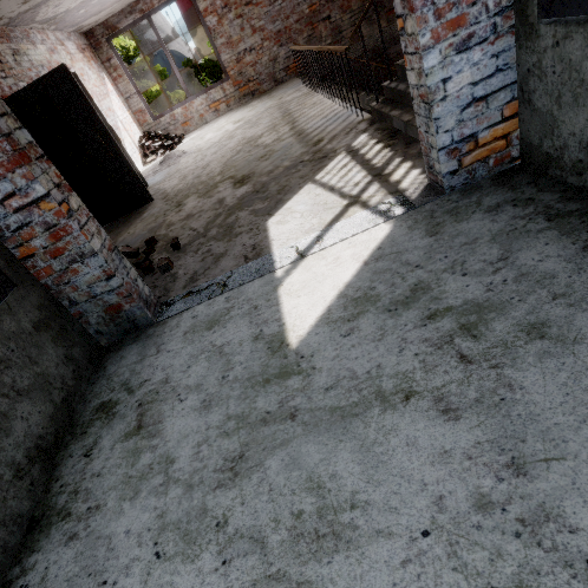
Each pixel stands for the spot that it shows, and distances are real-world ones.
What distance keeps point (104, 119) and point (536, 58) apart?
7.15 meters

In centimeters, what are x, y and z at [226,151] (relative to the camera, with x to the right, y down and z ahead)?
(-129, -262, 722)

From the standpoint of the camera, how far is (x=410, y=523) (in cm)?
122

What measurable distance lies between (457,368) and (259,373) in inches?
39.6

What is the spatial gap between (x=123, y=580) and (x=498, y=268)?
2241 millimetres

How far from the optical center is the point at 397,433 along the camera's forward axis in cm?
149

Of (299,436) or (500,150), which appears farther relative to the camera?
(500,150)

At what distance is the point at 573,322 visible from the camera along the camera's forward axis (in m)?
1.60

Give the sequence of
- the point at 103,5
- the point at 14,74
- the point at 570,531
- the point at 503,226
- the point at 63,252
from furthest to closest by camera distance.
the point at 103,5 → the point at 14,74 → the point at 63,252 → the point at 503,226 → the point at 570,531

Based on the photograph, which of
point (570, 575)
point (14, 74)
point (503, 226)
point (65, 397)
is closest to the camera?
point (570, 575)

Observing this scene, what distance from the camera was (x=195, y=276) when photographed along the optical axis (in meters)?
3.41

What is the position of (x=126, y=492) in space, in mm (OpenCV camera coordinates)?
(-833, 992, 1760)

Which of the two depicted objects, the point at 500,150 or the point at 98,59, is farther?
the point at 98,59

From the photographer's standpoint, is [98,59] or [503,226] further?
[98,59]

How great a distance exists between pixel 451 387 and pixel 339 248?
1466mm

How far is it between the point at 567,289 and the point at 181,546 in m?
1.98

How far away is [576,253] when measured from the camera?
1892 mm

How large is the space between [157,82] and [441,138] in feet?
95.1

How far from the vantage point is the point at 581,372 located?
1420mm

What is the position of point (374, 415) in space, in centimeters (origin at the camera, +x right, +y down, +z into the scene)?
(34, 52, 159)

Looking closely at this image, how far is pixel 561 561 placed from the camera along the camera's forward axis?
3.34ft

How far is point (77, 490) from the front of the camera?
74.7 inches

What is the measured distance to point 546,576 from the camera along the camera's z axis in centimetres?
100
